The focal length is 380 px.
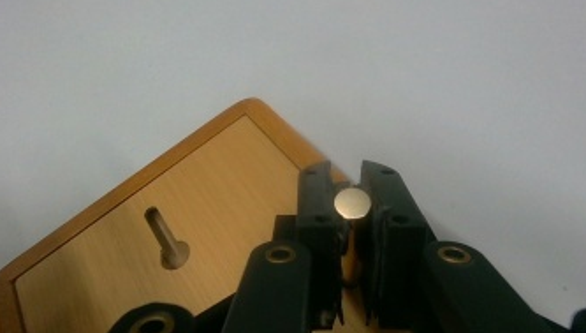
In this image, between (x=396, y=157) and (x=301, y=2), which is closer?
(x=396, y=157)

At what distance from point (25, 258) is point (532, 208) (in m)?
0.197

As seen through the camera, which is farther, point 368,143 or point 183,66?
point 183,66

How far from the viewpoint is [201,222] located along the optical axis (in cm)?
15.1

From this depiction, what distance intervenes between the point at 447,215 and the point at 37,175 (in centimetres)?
19.0

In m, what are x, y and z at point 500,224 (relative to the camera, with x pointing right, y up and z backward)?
(0.072, -0.020, -0.129)

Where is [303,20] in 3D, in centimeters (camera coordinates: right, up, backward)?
(0.6, 8.3, -22.1)

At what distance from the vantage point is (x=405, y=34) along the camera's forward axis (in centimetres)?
19.5

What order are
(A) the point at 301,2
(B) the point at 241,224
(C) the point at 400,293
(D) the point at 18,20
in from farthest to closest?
1. (D) the point at 18,20
2. (A) the point at 301,2
3. (B) the point at 241,224
4. (C) the point at 400,293

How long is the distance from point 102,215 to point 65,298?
0.115ft

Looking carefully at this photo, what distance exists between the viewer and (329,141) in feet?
0.543

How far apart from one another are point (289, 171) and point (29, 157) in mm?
142

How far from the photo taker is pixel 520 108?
0.507 ft

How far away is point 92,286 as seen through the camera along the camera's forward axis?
144 millimetres

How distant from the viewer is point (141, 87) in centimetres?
21.5

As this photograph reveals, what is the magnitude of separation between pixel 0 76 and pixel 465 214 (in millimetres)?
285

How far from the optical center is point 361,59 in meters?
0.192

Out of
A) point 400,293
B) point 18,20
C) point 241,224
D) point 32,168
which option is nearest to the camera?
point 400,293

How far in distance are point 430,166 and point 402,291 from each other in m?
0.083

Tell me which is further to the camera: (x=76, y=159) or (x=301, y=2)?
(x=301, y=2)

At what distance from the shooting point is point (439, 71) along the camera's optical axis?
17.6 centimetres

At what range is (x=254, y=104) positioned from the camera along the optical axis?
0.601 feet

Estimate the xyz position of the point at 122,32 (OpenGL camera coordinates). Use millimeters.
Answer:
(-110, 86, -252)
